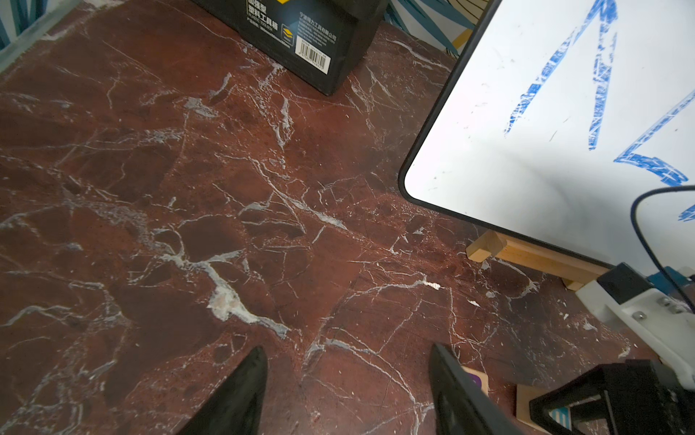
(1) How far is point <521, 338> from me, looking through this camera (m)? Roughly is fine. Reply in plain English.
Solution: By my estimate, point <521, 338> is 0.27 meters from the camera.
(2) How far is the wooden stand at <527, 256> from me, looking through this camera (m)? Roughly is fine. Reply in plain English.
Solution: By my estimate, the wooden stand at <527, 256> is 0.24 meters from the camera.
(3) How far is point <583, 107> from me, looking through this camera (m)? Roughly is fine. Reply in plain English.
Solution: By my estimate, point <583, 107> is 0.18 meters from the camera.
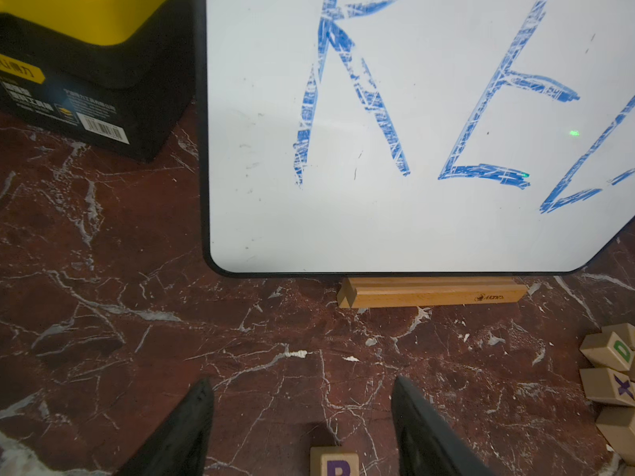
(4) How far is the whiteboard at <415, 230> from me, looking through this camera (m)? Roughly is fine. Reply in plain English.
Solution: By my estimate, the whiteboard at <415, 230> is 0.23 meters from the camera.
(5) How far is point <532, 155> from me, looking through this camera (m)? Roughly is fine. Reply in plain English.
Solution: By my estimate, point <532, 155> is 0.21 meters from the camera.
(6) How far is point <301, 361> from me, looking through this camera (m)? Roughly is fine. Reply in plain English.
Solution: By my estimate, point <301, 361> is 0.24 meters from the camera.
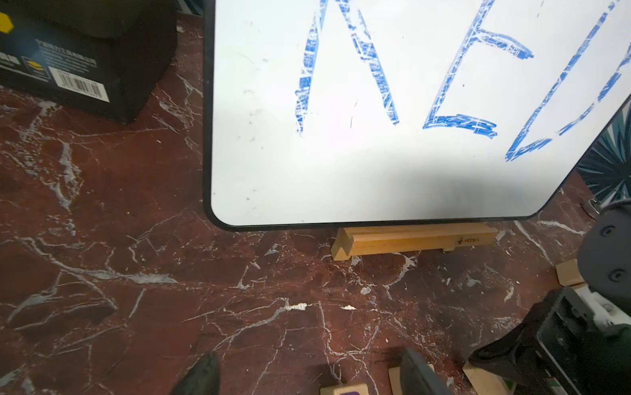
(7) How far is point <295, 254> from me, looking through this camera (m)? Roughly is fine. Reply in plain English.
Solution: By my estimate, point <295, 254> is 0.27 meters from the camera.
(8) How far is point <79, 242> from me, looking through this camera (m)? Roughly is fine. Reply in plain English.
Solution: By my estimate, point <79, 242> is 0.21 meters from the camera.
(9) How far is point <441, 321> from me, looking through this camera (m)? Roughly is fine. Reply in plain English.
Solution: By my estimate, point <441, 321> is 0.30 meters from the camera.
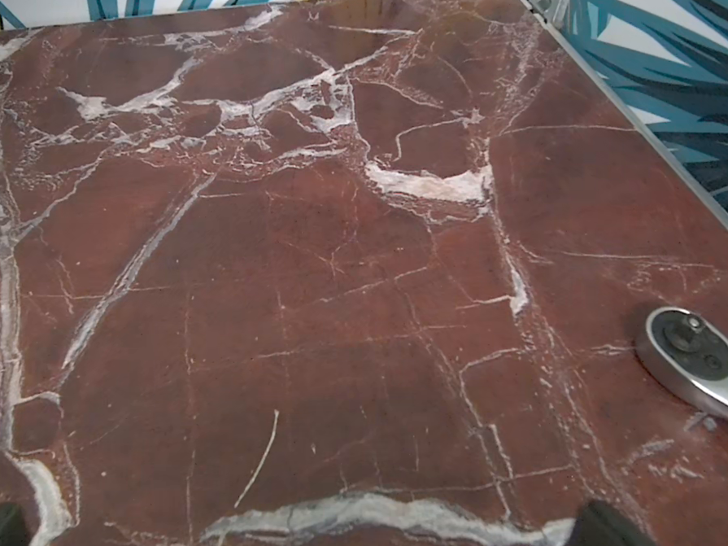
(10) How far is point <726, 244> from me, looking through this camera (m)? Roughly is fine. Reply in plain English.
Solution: By my estimate, point <726, 244> is 0.28 meters from the camera.
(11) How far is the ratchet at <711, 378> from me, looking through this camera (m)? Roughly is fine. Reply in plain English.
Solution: By my estimate, the ratchet at <711, 378> is 0.22 meters from the camera.
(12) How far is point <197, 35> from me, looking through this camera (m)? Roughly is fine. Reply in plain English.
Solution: By my estimate, point <197, 35> is 0.35 meters from the camera.
